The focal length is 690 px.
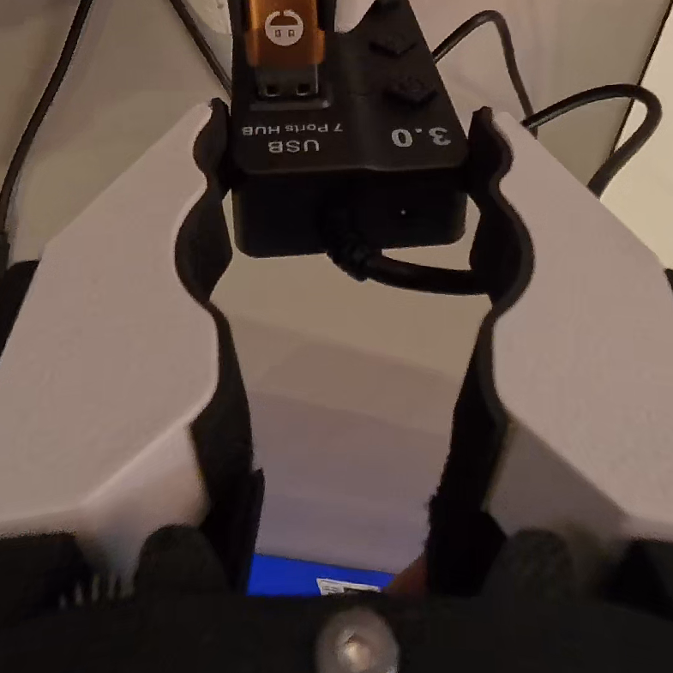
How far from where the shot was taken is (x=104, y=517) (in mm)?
69

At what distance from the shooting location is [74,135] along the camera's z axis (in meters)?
0.310

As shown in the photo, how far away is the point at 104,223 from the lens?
0.321ft

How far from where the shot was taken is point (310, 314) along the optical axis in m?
0.377

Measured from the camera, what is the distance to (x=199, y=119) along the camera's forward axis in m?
0.117

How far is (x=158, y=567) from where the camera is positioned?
2.53 inches

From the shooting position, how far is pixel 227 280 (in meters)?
0.357

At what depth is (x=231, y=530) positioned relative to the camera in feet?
1.252

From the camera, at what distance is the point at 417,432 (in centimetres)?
42.4
